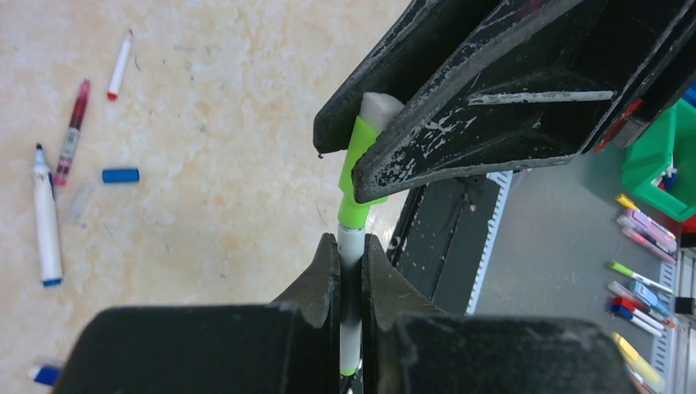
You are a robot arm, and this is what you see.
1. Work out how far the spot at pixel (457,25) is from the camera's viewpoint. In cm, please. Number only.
8.6
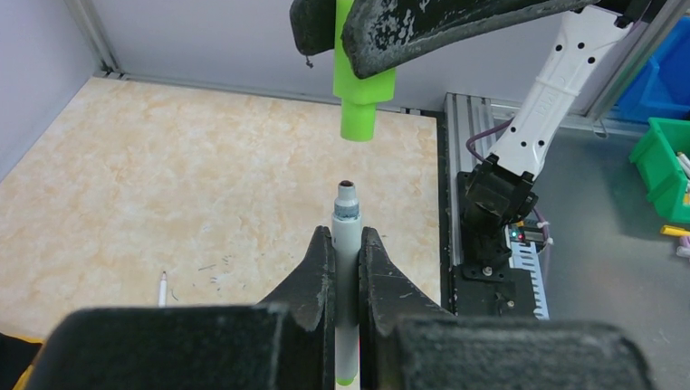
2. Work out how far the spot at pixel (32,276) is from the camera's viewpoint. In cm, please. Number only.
53.9
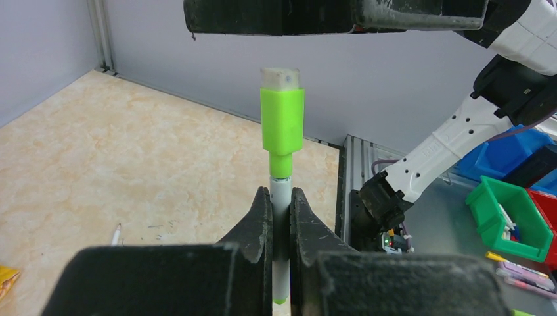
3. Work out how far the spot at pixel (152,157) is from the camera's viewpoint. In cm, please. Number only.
60.8
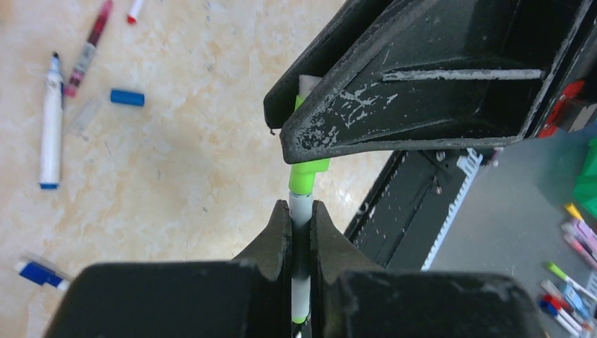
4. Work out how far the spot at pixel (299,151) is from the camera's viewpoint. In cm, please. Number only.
9.0
